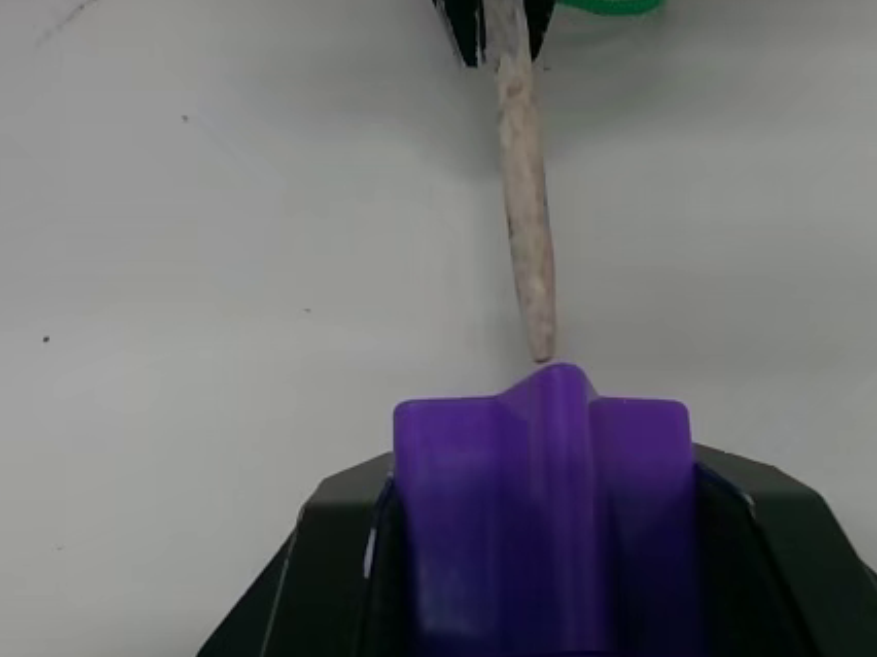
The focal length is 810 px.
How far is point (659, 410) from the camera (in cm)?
8.4
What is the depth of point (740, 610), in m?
0.072
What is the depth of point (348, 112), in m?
0.120
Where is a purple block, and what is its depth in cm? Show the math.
Pixel: (546, 491)
Edge pixels: (408, 527), (692, 513)
Size in pixels = sqrt((692 - 408)^2 + (527 - 513)^2) = 284 px
Physical size: about 2.8 cm
Distance = focal length * physical size / size in pixels = 810 * 2.8 / 284 = 8.0 cm
